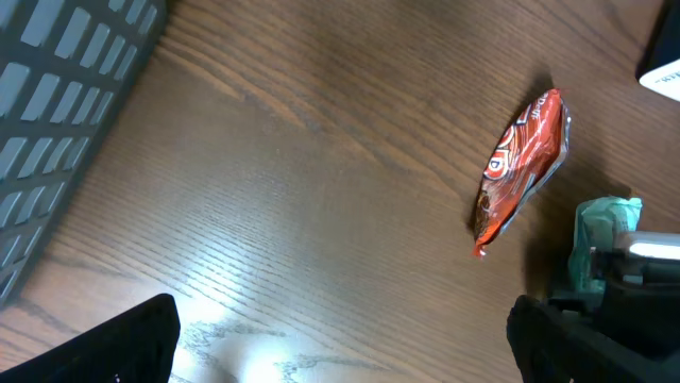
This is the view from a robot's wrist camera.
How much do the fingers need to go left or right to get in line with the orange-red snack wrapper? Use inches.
right 6.8
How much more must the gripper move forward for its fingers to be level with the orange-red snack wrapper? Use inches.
9.0
